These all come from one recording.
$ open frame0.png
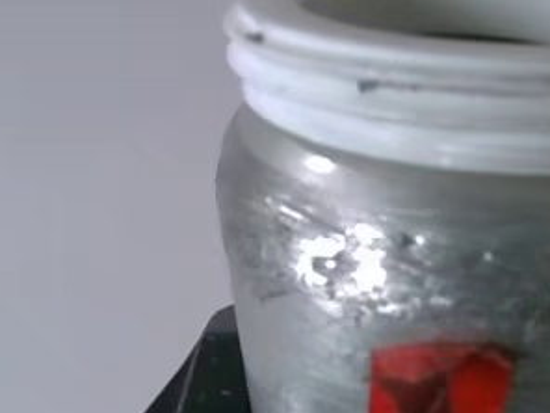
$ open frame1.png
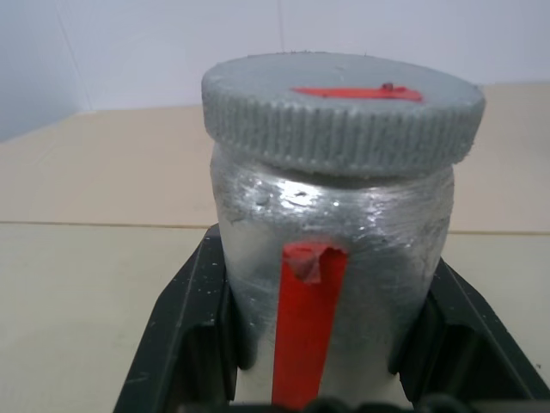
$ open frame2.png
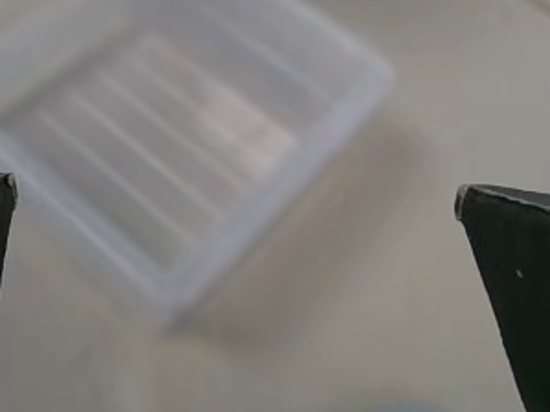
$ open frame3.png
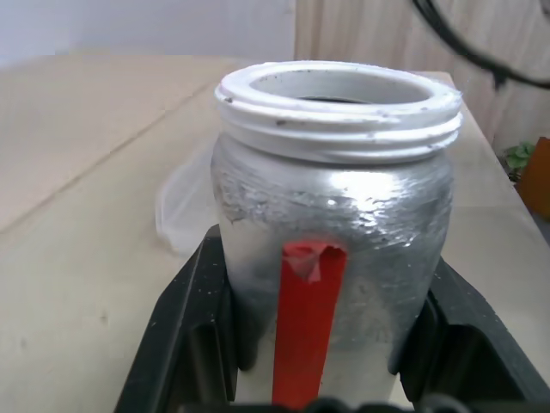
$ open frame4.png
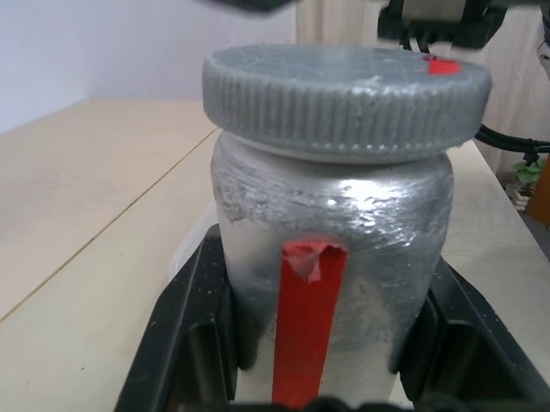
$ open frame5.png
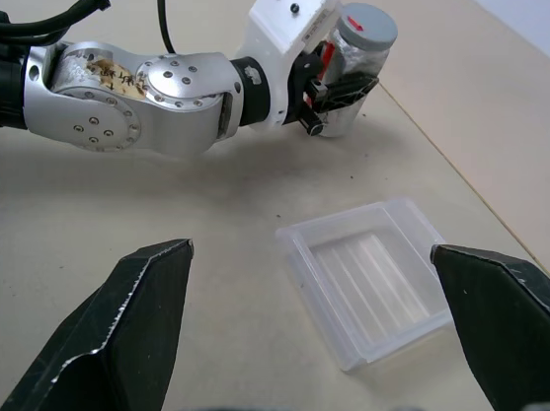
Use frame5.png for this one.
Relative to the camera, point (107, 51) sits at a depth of 9.3 in.
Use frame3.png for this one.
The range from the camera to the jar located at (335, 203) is 2.1 in.
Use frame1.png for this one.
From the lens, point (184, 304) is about 2.4 in away.
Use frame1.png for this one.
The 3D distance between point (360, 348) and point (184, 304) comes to 1.3 in.
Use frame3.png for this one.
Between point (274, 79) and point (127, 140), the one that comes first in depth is point (274, 79).
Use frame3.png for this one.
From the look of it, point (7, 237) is 9.8 in from the camera.
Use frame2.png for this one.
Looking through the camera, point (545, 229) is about 3.5 in away.
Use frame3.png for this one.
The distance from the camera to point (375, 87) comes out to 2.8 in.
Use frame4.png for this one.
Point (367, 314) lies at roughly 2.3 in from the camera.
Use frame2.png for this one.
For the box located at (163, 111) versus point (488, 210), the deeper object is the box located at (163, 111).
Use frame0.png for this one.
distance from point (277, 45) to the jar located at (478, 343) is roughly 1.0 in
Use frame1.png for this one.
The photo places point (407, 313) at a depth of 2.4 in.
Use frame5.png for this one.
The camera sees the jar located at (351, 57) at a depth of 12.2 in.
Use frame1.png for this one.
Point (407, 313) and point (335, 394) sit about 0.8 in from each other.
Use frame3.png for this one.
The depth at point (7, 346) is 6.9 in.
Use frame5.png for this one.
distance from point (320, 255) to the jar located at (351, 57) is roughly 6.2 in
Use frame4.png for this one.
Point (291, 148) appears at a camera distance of 2.0 in.
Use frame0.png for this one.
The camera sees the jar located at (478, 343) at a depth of 2.0 in.
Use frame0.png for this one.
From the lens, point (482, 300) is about 2.0 in away.
